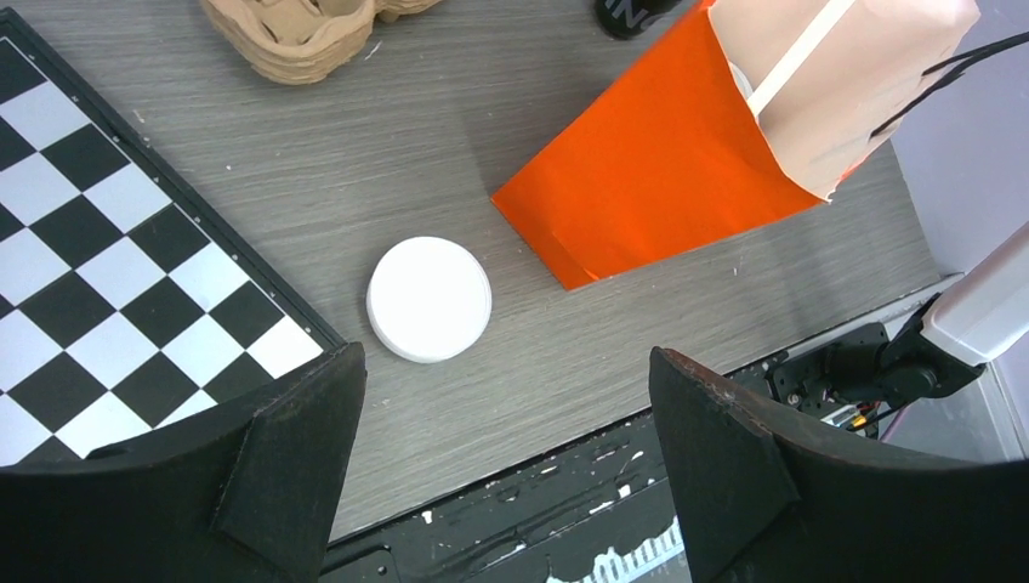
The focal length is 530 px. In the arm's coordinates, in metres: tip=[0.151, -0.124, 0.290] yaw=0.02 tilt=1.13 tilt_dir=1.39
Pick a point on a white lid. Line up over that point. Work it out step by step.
White lid: at (430, 298)
Going straight down, the gripper lands at: (369, 392)
Error right in the picture ~ 0.033 m
Error up in the picture ~ 0.068 m
Picture right, in the arm's axes = (cos(yaw), sin(yaw)) = (cos(0.02), sin(0.02)) = (1.000, 0.020)
Picture up, in the arm's axes = (-sin(yaw), cos(yaw)) = (-0.020, 1.000)
Move = error right * picture right + error up * picture up = 0.033 * (1.000, 0.020) + 0.068 * (-0.020, 1.000) = (0.032, 0.069) m
Target = tip + move = (0.151, -0.124) + (0.032, 0.069) = (0.183, -0.055) m
Length of the move = sqrt(0.032**2 + 0.069**2) = 0.076 m
Lined up already (within 0.02 m)? 0.076 >= 0.02, so no
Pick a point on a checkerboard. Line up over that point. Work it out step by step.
Checkerboard: at (152, 327)
Going straight down, the gripper lands at: (369, 392)
Error right in the picture ~ -0.144 m
Error up in the picture ~ 0.039 m
Picture right, in the arm's axes = (cos(yaw), sin(yaw)) = (cos(0.02), sin(0.02)) = (1.000, 0.020)
Picture up, in the arm's axes = (-sin(yaw), cos(yaw)) = (-0.020, 1.000)
Move = error right * picture right + error up * picture up = -0.144 * (1.000, 0.020) + 0.039 * (-0.020, 1.000) = (-0.145, 0.036) m
Target = tip + move = (0.151, -0.124) + (-0.145, 0.036) = (0.006, -0.088) m
Length of the move = sqrt((-0.145)**2 + 0.036**2) = 0.149 m
Lined up already (within 0.02 m)? 0.149 >= 0.02, so no
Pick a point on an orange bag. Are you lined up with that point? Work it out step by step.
Orange bag: at (659, 179)
Going straight down, the gripper lands at: (369, 392)
Error right in the picture ~ 0.135 m
Error up in the picture ~ 0.120 m
Picture right, in the arm's axes = (cos(yaw), sin(yaw)) = (cos(0.02), sin(0.02)) = (1.000, 0.020)
Picture up, in the arm's axes = (-sin(yaw), cos(yaw)) = (-0.020, 1.000)
Move = error right * picture right + error up * picture up = 0.135 * (1.000, 0.020) + 0.120 * (-0.020, 1.000) = (0.133, 0.123) m
Target = tip + move = (0.151, -0.124) + (0.133, 0.123) = (0.284, -0.001) m
Length of the move = sqrt(0.133**2 + 0.123**2) = 0.181 m
Lined up (within 0.02 m)? 0.181 >= 0.02, so no
